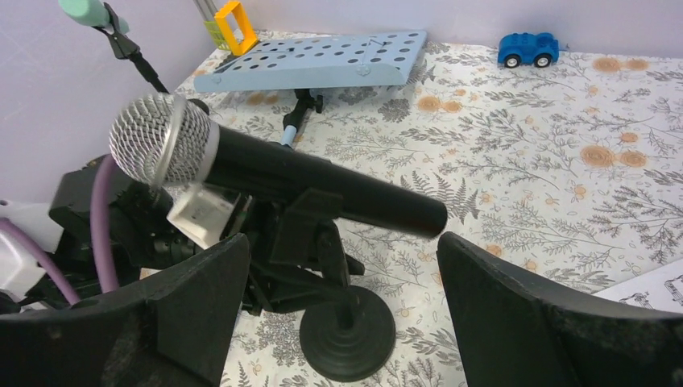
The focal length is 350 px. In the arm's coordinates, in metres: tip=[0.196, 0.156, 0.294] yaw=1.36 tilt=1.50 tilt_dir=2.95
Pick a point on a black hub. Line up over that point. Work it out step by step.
Black hub: pixel (347, 352)
Where the gripper would land: (407, 366)
Gap right in the image ≈ -0.062 m
Gap up in the image ≈ 0.012 m
Image right, in the arm's axes = (cos(yaw), sin(yaw)) = (cos(1.36), sin(1.36)) = (0.209, 0.978)
Image up, in the arm's axes = (-sin(yaw), cos(yaw)) = (-0.978, 0.209)
Move = gap right * image right + gap up * image up = -0.062 * (0.209, 0.978) + 0.012 * (-0.978, 0.209) = (-0.025, -0.058) m
New position = tip + move = (0.196, 0.156) + (-0.025, -0.058) = (0.171, 0.098) m
Length of the move = sqrt((-0.025)^2 + (-0.058)^2) = 0.063 m
Already lined up (within 0.02 m)? 0.063 >= 0.02, so no
